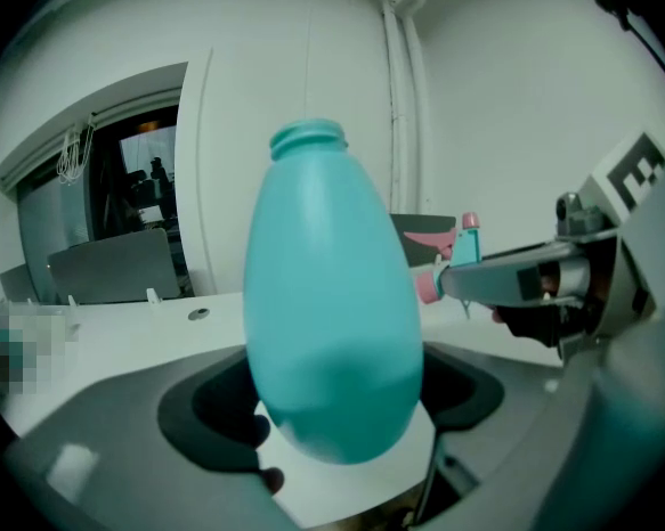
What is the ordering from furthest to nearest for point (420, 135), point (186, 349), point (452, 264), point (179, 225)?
1. point (420, 135)
2. point (179, 225)
3. point (186, 349)
4. point (452, 264)

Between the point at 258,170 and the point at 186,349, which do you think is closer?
the point at 186,349

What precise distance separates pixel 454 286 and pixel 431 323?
0.960 feet

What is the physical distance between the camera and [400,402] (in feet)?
0.204

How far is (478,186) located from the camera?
2.017ft

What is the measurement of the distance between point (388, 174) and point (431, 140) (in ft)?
1.104

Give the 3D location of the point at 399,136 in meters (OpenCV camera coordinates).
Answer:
(0.342, -0.657, 0.710)

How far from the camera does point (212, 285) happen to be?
0.678m

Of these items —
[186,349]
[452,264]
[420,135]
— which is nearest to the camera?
[452,264]

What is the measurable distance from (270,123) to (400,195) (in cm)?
70.6

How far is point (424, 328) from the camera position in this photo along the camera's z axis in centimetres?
36.7

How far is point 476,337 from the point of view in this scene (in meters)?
0.310

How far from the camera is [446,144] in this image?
0.681m

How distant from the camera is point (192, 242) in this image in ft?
1.929

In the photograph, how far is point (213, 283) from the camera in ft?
2.254

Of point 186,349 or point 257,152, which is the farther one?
point 257,152

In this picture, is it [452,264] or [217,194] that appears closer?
[452,264]

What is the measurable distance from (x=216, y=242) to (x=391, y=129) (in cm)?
106.1

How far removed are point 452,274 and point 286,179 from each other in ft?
0.553

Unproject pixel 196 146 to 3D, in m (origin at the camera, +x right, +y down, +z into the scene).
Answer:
(-0.543, -0.469, 0.491)

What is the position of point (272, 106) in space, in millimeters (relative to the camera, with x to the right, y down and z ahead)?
(-261, -680, 549)

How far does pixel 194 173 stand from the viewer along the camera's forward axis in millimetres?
519

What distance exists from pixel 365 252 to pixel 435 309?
0.483m
